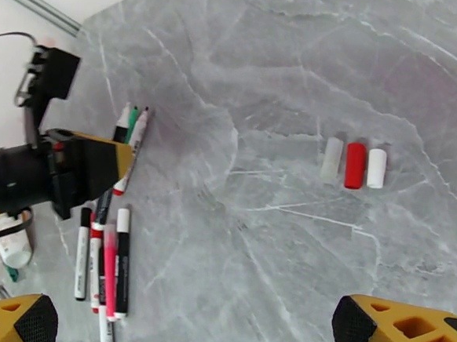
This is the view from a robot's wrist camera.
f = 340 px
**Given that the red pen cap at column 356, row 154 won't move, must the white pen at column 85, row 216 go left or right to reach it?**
right

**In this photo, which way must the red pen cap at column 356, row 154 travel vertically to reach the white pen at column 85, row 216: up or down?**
down

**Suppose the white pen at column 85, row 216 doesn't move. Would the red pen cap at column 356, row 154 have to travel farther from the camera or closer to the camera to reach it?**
farther

